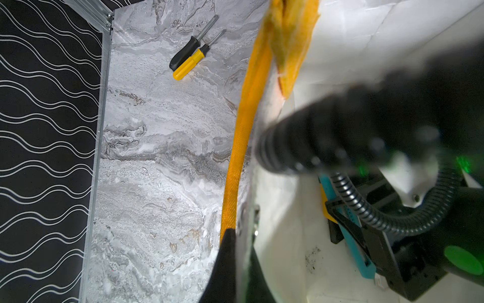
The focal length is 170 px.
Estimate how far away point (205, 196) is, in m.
0.297
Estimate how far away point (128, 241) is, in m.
0.314
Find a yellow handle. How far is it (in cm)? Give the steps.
Location: (189, 64)
Edge pixels: (174, 78), (202, 52)
Size in the image = √((202 − 174)² + (78 − 52)²) = 38 px
Actual size ≈ 7.4 cm
Depth = focal length × actual size ÷ size in the image = 170 × 7.4 ÷ 38 = 33.1 cm
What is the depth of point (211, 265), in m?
0.274
